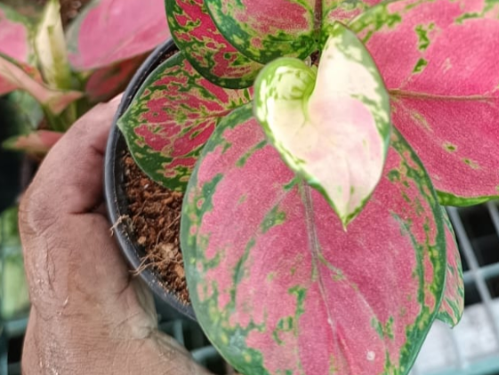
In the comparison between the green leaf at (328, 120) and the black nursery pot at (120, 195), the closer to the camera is the green leaf.
